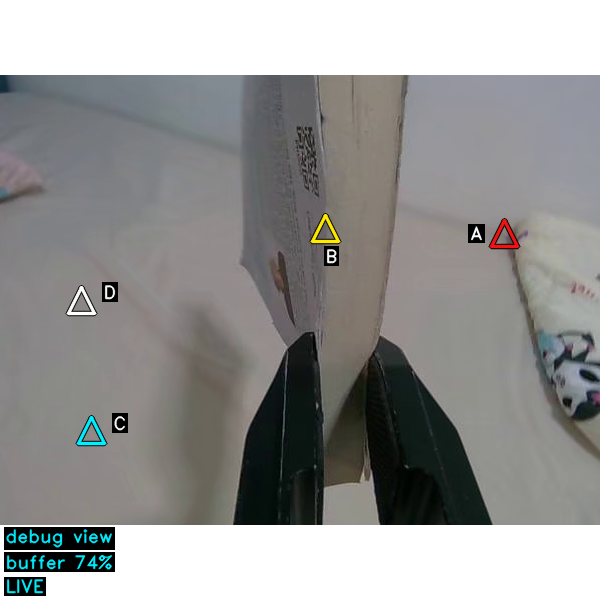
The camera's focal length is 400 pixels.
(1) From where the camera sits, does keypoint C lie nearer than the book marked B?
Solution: No.
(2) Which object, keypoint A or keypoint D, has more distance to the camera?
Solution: Keypoint A.
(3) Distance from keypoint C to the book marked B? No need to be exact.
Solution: 42 centimetres.
